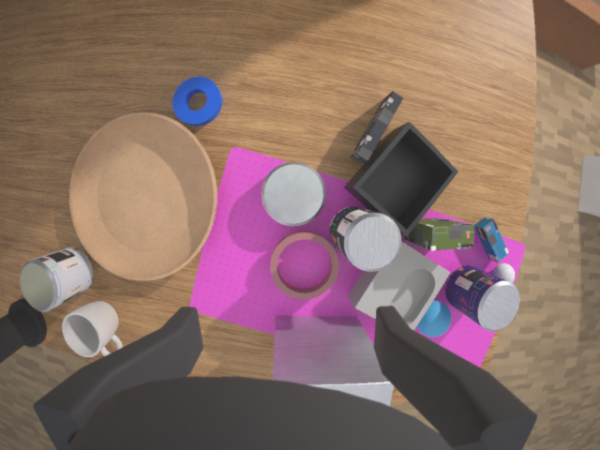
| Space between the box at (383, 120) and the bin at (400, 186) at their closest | 0.5 cm |
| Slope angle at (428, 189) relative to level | 90° |
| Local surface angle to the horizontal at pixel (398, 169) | 0° |
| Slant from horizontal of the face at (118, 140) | 25° |
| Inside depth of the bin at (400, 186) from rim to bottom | 5.8 cm |
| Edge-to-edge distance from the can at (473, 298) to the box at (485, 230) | 2.7 cm |
